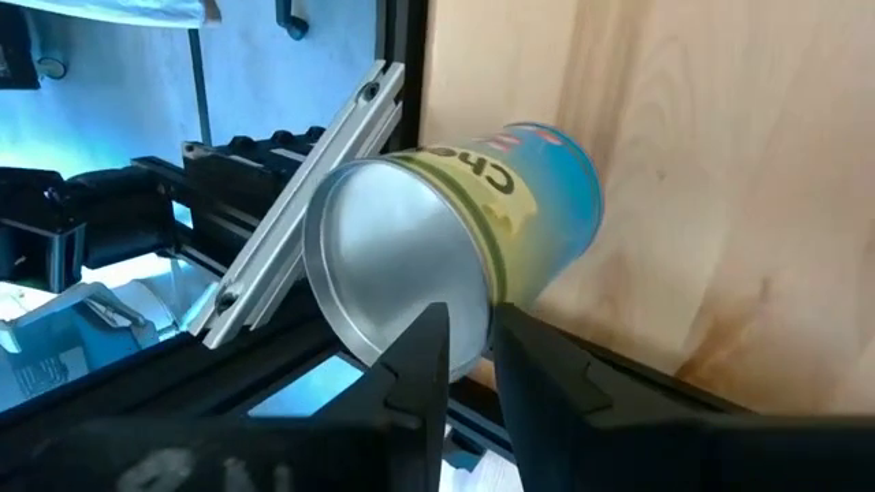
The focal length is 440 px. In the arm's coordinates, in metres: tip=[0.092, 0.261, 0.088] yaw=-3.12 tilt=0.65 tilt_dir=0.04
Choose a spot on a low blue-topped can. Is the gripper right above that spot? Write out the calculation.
Low blue-topped can: pixel (479, 258)
Spot straight below the gripper: (486, 312)
Error right in the picture ~ 0.000 m
Error up in the picture ~ 0.017 m
Picture right, in the arm's axes = (cos(yaw), sin(yaw)) = (cos(-3.12), sin(-3.12)) = (-1.000, -0.022)
Picture up, in the arm's axes = (-sin(yaw), cos(yaw)) = (0.022, -1.000)
Move = error right * picture right + error up * picture up = 0.000 * (-1.000, -0.022) + 0.017 * (0.022, -1.000) = (0.000, -0.017) m
New position = tip + move = (0.092, 0.261) + (0.000, -0.017) = (0.092, 0.244) m
Length of the move = sqrt(0.000**2 + (-0.017)**2) = 0.017 m
Lined up (within 0.02 m)? 0.017 < 0.02, so yes
